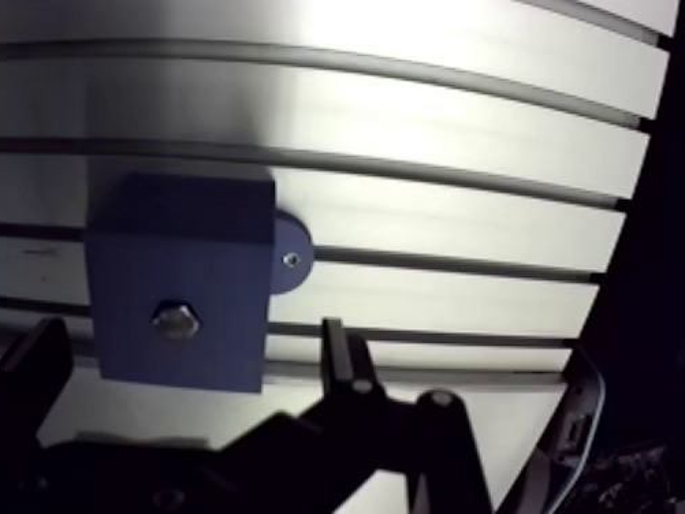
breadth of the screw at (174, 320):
1.9 cm.
